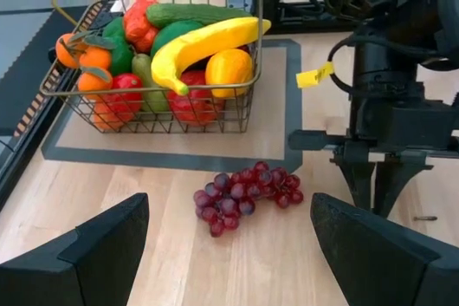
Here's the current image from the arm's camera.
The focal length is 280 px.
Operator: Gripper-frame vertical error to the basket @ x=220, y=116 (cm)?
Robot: down: 3.1
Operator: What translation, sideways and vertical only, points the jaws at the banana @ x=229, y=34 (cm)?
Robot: right: 2.2, up: 8.3
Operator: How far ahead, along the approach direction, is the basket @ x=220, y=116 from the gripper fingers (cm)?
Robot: 33.2
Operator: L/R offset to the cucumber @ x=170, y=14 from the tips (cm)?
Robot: left: 5.8
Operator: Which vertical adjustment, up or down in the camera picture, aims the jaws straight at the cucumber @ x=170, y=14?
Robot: up
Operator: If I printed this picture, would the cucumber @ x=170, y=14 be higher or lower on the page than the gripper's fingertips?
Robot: higher
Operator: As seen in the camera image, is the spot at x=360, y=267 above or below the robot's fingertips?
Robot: below
